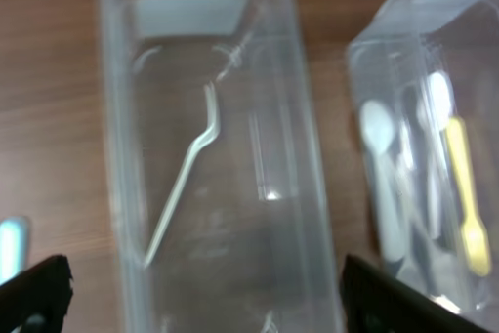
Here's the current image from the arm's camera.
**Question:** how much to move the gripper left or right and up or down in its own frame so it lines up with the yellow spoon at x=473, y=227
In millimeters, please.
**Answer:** You'd move 265 millimeters right and 126 millimeters down.

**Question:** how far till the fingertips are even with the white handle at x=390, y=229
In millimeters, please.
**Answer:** About 175 millimeters along the axis.

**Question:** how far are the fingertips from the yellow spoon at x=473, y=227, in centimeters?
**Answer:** It's 34 centimeters.

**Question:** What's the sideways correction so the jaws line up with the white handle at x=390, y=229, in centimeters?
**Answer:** Approximately 18 centimeters right.

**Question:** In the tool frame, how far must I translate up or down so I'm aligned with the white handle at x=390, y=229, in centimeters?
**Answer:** Go 13 centimeters down.

